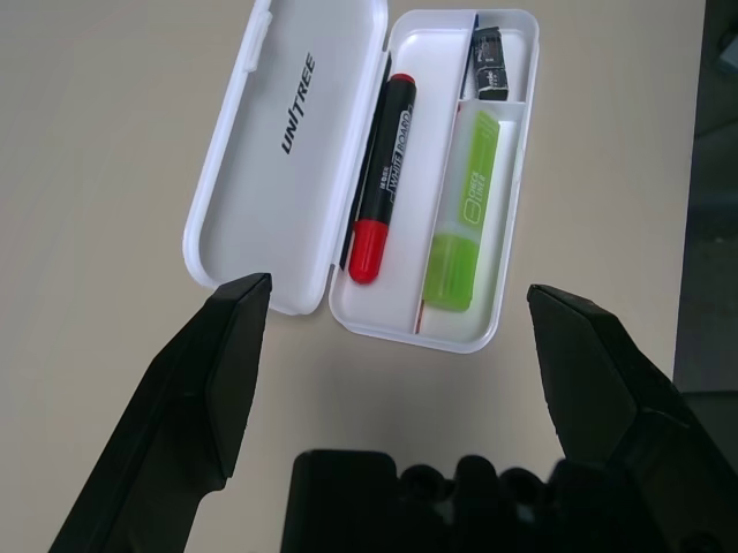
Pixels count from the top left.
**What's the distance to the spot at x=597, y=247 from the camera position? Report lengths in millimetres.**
230mm.

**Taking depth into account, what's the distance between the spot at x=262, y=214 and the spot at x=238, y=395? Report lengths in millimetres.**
127mm.

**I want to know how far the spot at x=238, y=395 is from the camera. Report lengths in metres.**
0.095m.

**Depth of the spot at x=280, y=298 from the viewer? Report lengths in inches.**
8.7in.

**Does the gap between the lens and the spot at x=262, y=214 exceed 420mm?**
Nope.

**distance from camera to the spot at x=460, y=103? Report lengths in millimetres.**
253mm.

